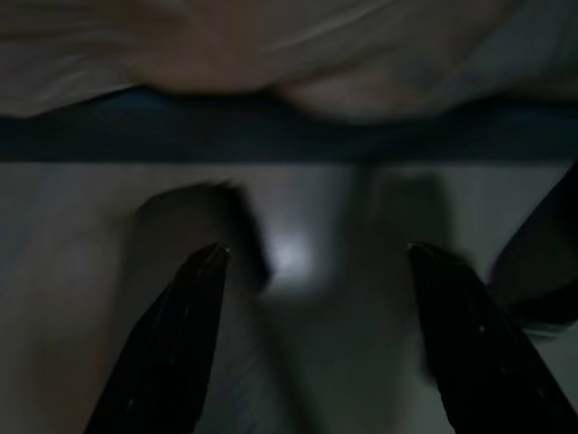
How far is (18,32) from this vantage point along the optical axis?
0.722 feet

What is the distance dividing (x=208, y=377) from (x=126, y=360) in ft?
0.09

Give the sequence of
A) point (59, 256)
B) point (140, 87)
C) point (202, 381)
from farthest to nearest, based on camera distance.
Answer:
point (59, 256), point (140, 87), point (202, 381)

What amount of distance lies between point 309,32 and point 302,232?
0.964ft

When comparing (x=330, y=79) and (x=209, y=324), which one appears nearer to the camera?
(x=209, y=324)

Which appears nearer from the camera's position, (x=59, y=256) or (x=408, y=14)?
(x=408, y=14)

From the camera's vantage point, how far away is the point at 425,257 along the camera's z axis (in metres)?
0.10

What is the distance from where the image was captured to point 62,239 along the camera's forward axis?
0.46m

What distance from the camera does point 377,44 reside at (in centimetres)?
23.8

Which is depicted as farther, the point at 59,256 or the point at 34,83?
the point at 59,256

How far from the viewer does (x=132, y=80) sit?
0.30m

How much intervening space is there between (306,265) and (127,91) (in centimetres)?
28.7

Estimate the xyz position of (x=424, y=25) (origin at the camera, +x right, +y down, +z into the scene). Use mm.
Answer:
(80, -116, 222)

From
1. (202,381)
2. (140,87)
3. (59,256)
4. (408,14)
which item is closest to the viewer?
(202,381)

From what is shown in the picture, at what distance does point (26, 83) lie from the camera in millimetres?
283

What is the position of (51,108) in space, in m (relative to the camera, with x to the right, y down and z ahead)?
(-0.215, -0.098, 0.326)

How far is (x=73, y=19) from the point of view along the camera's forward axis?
8.40 inches

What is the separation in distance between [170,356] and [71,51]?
0.863 feet

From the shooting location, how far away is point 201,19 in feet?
0.70

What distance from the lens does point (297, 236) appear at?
0.48 m

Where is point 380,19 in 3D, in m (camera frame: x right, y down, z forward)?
(0.052, -0.117, 0.216)

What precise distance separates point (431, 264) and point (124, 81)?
0.29m
